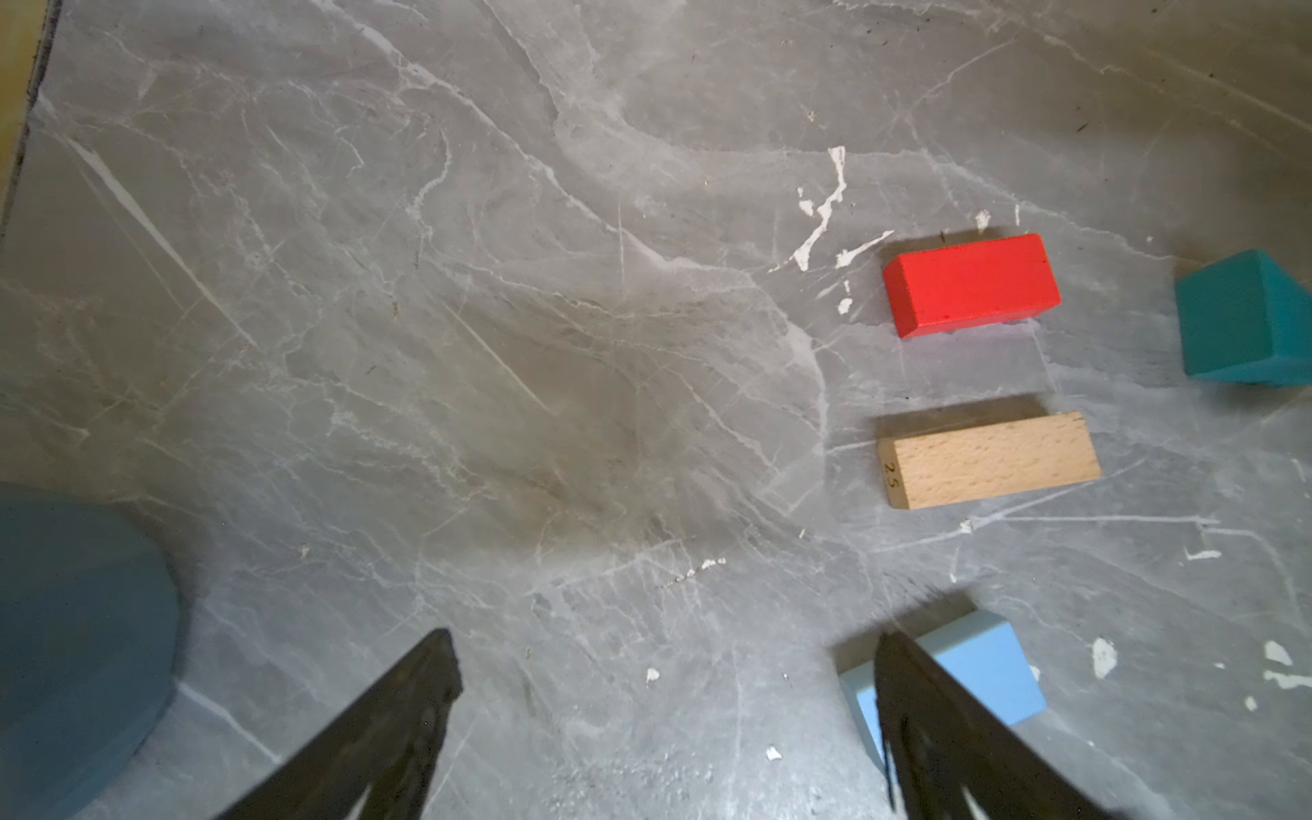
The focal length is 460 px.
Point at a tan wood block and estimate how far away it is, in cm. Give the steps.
Pixel: (1036, 454)
Edges: (883, 476), (1092, 446)
Size in the image = sqrt((1092 - 883)**2 + (476 - 446)**2) = 211 px
Real size ~ 7.6 cm
Depth = focal length * real size / size in the image = 460 * 7.6 / 211 = 16.6 cm
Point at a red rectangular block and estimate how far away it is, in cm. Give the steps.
Pixel: (981, 283)
Edges: (890, 298), (1052, 272)
Size in the image = sqrt((1052 - 890)**2 + (298 - 272)**2) = 164 px
Real size ~ 6.3 cm
Depth = focal length * real size / size in the image = 460 * 6.3 / 164 = 17.7 cm
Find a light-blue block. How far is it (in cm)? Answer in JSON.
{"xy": [977, 650], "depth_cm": 15.6}
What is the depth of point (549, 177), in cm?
20.3
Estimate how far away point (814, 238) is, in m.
0.200
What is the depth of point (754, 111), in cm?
21.1
